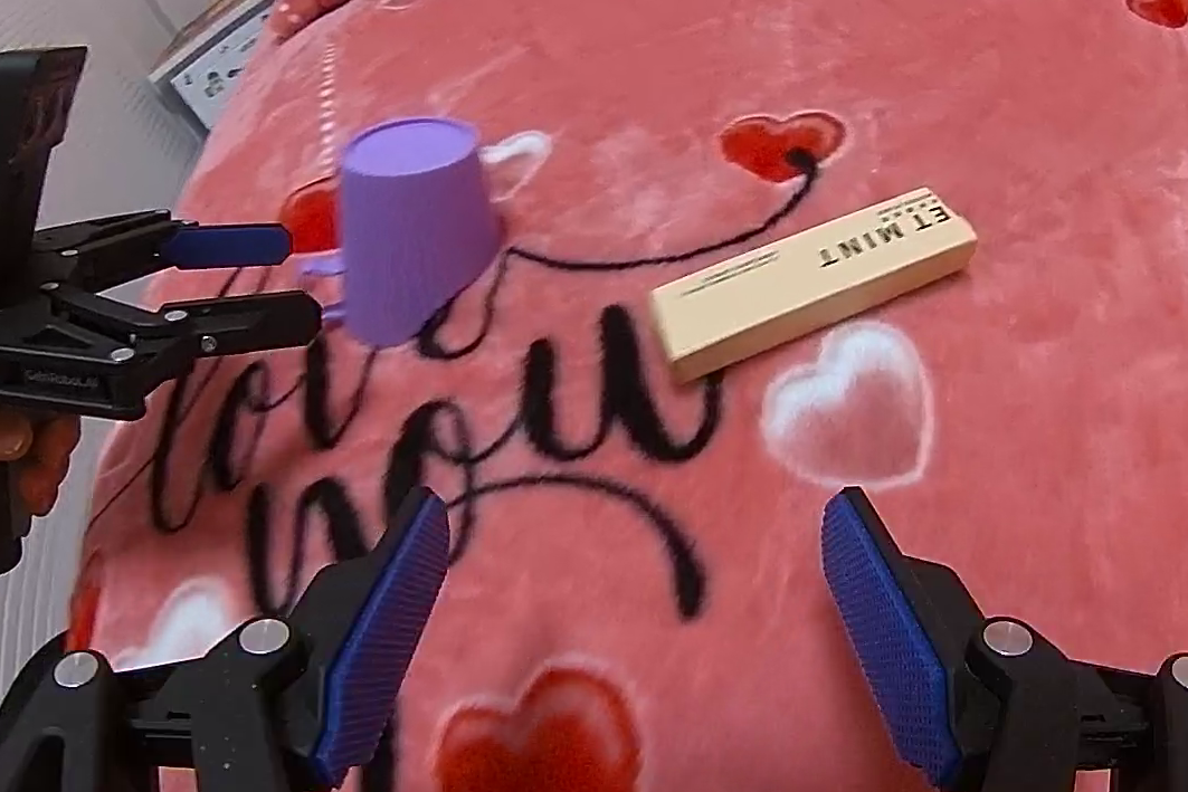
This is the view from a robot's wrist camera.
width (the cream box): 1 inch
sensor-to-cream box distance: 7 inches
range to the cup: 9 inches
